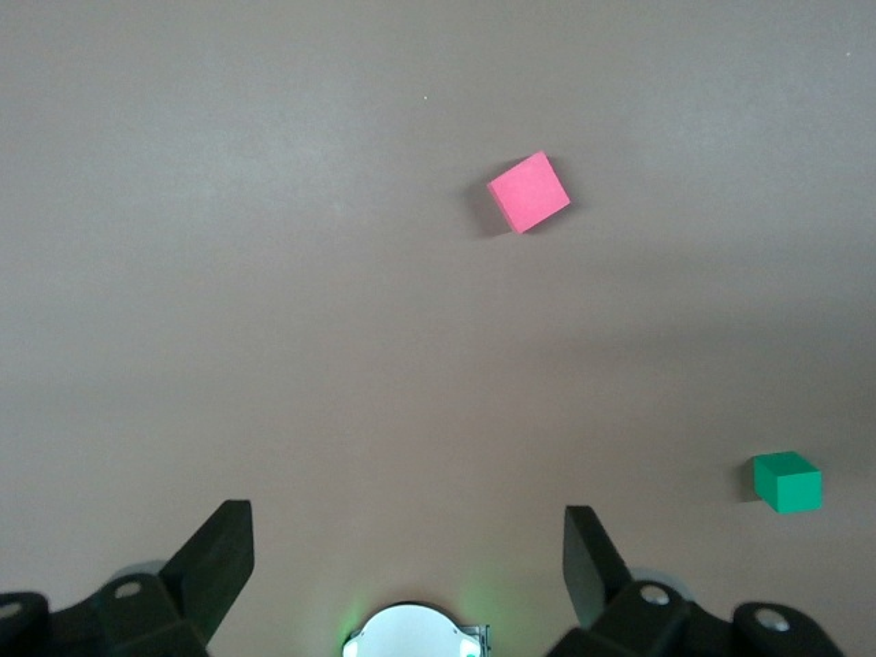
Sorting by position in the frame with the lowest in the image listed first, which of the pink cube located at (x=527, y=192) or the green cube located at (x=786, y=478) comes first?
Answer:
the green cube
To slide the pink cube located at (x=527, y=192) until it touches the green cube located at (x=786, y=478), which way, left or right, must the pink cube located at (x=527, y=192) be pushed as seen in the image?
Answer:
right
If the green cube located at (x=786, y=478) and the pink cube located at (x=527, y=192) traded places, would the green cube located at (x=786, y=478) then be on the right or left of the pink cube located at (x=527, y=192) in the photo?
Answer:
left
